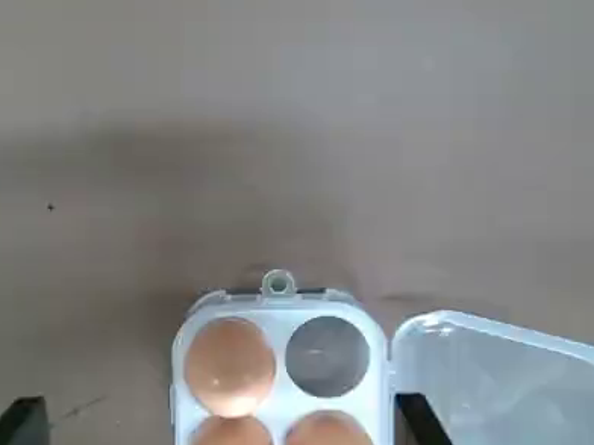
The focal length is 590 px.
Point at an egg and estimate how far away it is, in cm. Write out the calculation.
Pixel: (231, 367)
Endpoints: (229, 318), (229, 416)
Size in pixels = 416 - 318 = 98 px
Real size ≈ 4.3 cm
Depth = focal length × real size / size in pixels = 590 × 4.3 / 98 = 25.9 cm
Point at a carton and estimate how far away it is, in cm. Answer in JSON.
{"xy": [281, 400], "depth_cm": 28.4}
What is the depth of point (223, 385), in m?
0.256
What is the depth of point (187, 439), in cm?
28.3
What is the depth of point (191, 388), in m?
0.260
